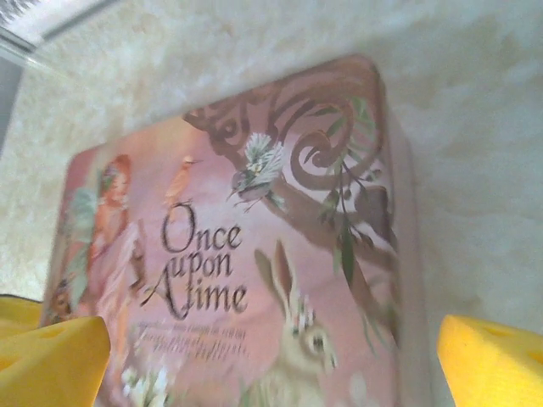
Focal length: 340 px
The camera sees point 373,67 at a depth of 5.4 inches.
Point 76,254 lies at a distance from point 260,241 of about 6.0 inches.
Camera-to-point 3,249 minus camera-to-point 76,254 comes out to 10.6 inches.
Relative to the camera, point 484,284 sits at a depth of 6.8 inches.
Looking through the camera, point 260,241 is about 5.9 inches away.
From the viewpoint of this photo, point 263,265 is 5.7 inches away.
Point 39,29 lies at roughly 24.0 inches from the camera.
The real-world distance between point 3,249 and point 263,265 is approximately 21.0 inches.
